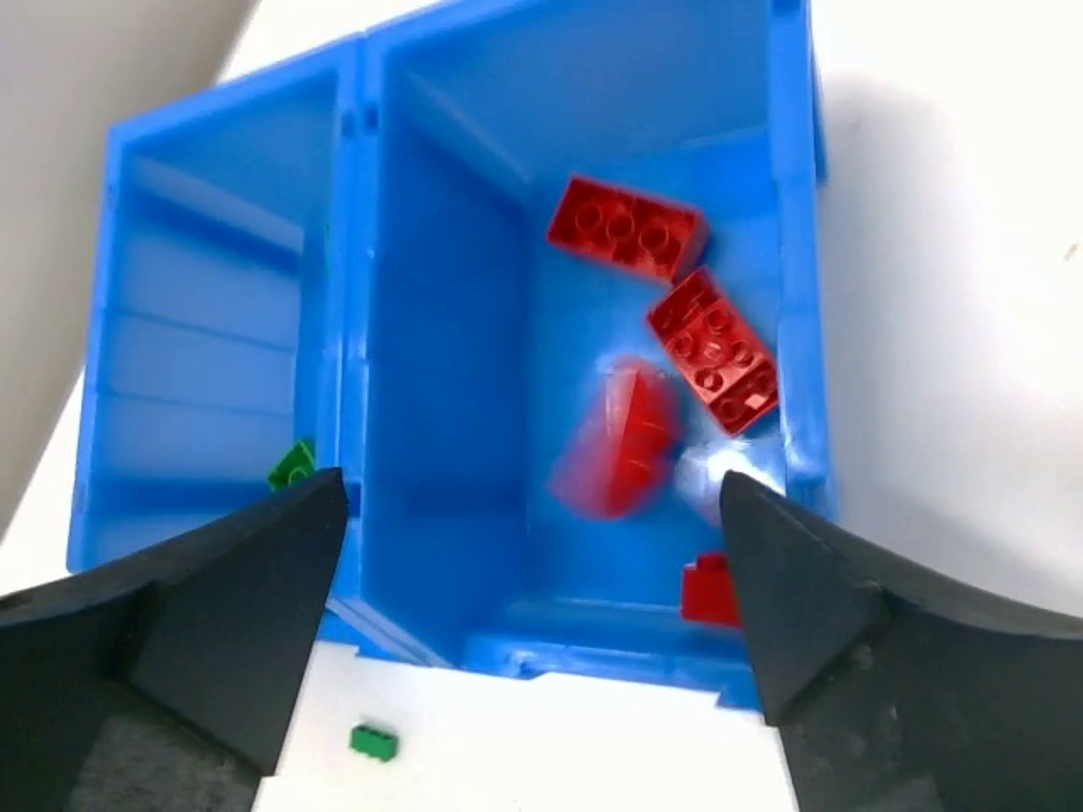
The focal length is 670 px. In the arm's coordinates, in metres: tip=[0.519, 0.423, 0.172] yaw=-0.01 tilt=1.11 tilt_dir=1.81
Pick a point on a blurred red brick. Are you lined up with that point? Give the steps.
Blurred red brick: pixel (618, 444)
Where the gripper would land if lowered vertically: (694, 503)
Gap right in the image ≈ -0.022 m
Gap up in the image ≈ 0.023 m
Image right, in the arm's axes = (cos(yaw), sin(yaw)) = (cos(-0.01), sin(-0.01)) = (1.000, -0.010)
Image up, in the arm's axes = (-sin(yaw), cos(yaw)) = (0.010, 1.000)
Move = gap right × image right + gap up × image up = -0.022 × (1.000, -0.010) + 0.023 × (0.010, 1.000) = (-0.022, 0.023) m
Target = tip + move = (0.519, 0.423) + (-0.022, 0.023) = (0.497, 0.446) m
Distance to move = √((-0.022)² + 0.023²) = 0.032 m
Lined up (within 0.02 m)? 0.032 ≥ 0.02, so no
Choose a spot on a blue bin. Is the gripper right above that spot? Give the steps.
Blue bin: pixel (796, 254)
Where the gripper would land if lowered vertically: (694, 503)
Gap right in the image ≈ 0.055 m
Gap up in the image ≈ 0.059 m
Image right, in the arm's axes = (cos(yaw), sin(yaw)) = (cos(-0.01), sin(-0.01)) = (1.000, -0.010)
Image up, in the arm's axes = (-sin(yaw), cos(yaw)) = (0.010, 1.000)
Move = gap right × image right + gap up × image up = 0.055 × (1.000, -0.010) + 0.059 × (0.010, 1.000) = (0.056, 0.058) m
Target = tip + move = (0.519, 0.423) + (0.056, 0.058) = (0.575, 0.481) m
Distance to move = √(0.056² + 0.058²) = 0.081 m
Lined up (within 0.02 m)? 0.081 ≥ 0.02, so no
